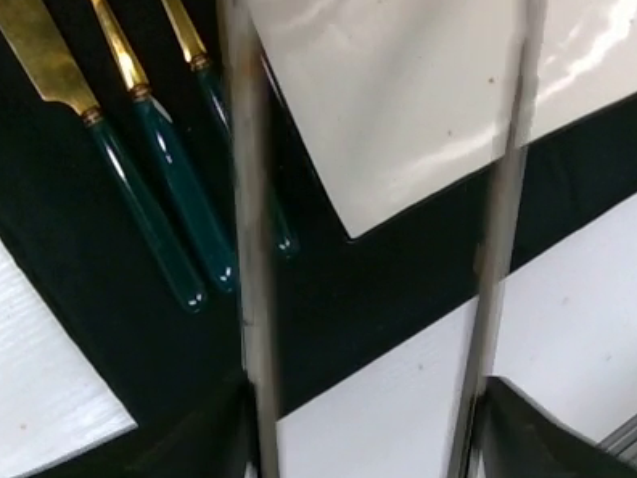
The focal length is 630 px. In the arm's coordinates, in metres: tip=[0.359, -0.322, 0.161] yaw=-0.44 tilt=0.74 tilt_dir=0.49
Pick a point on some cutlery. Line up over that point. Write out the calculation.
Cutlery: at (15, 5)
Where the gripper would land: (227, 268)
Error right in the image ≈ -0.062 m
Error up in the image ≈ 0.095 m
Image right, in the arm's axes = (cos(yaw), sin(yaw)) = (cos(-0.44), sin(-0.44)) = (0.905, -0.426)
Image up, in the arm's axes = (-sin(yaw), cos(yaw)) = (0.426, 0.905)
Move = error right * image right + error up * image up = -0.062 * (0.905, -0.426) + 0.095 * (0.426, 0.905) = (-0.016, 0.112) m
Goal = tip + move = (0.359, -0.322) + (-0.016, 0.112) = (0.343, -0.210) m
Length of the move = sqrt((-0.016)^2 + 0.112^2) = 0.113 m
Lined up before moving (within 0.02 m)? 0.113 >= 0.02, so no
